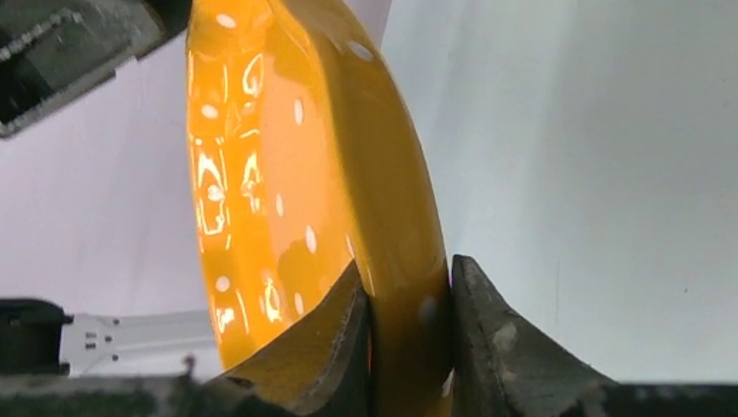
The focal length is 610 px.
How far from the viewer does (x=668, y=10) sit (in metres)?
0.442

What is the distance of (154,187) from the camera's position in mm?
840

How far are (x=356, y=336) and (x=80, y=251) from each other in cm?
81.5

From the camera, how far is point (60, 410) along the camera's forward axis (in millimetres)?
35

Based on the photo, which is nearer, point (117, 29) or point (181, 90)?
point (117, 29)

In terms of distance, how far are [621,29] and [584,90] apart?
0.188 ft

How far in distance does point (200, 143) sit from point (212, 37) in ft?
0.146

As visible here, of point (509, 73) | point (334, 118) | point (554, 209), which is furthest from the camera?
point (509, 73)

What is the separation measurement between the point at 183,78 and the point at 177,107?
38 mm

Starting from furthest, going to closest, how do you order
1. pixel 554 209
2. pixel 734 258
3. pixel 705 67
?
1. pixel 554 209
2. pixel 705 67
3. pixel 734 258

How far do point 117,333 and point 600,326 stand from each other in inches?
16.04

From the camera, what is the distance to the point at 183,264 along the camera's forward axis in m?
0.885

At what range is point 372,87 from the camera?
0.401 ft

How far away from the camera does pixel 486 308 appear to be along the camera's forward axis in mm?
102

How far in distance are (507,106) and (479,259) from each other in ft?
0.505

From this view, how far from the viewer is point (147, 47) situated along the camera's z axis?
21.3 centimetres

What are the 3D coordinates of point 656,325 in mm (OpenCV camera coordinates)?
(205, 83, 422)

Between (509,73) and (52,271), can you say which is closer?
(509,73)

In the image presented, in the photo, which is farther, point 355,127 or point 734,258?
point 734,258

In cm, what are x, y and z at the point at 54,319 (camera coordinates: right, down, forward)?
(-26.5, 9.4, 54.2)

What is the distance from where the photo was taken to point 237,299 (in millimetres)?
242

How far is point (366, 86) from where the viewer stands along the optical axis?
121 mm

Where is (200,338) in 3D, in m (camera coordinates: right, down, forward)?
(-0.149, 0.115, 0.562)
